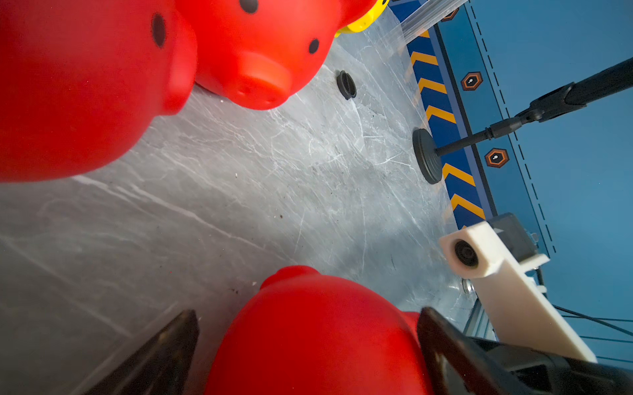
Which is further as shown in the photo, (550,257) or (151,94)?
(550,257)

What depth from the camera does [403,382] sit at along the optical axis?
0.076 m

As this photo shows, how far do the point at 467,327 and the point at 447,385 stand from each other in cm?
46.9

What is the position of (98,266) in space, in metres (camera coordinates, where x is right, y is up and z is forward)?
(-0.097, -0.029, 0.096)

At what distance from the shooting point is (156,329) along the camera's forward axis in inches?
4.19

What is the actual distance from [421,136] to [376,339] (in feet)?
1.530

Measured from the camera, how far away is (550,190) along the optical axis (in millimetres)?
512

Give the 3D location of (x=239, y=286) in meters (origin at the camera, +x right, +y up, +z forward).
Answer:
(-0.049, -0.052, 0.140)

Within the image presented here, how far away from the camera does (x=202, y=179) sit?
137 millimetres

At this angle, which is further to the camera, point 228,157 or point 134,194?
point 228,157

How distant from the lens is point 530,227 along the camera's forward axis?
1.754 feet

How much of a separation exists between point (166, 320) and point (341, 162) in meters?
0.202

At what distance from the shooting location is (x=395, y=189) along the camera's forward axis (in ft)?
1.140

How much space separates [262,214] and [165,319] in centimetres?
7.9

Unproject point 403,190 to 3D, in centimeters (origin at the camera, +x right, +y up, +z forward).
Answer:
(14.1, 1.2, 36.8)

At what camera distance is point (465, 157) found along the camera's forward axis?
0.609 meters

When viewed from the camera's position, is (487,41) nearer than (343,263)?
No

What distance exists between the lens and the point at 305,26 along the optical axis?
105 mm

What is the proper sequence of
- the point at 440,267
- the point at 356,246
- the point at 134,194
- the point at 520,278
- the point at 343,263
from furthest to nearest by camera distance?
the point at 440,267
the point at 356,246
the point at 343,263
the point at 520,278
the point at 134,194

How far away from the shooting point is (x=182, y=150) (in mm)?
132

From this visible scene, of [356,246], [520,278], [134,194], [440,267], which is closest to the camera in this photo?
[134,194]

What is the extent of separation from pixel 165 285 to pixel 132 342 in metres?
0.024

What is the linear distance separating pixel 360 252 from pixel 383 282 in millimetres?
51
